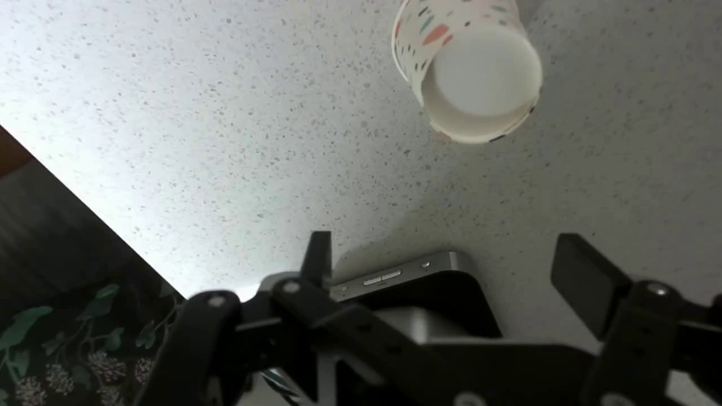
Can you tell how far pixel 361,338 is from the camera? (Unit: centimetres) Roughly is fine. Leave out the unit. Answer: 9
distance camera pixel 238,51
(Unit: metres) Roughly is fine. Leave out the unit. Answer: 0.31
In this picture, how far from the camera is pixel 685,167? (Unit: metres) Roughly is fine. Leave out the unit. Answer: 0.34
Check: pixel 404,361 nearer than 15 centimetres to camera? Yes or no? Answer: Yes
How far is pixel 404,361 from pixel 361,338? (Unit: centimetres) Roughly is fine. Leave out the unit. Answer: 1
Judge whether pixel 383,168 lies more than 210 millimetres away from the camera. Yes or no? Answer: Yes
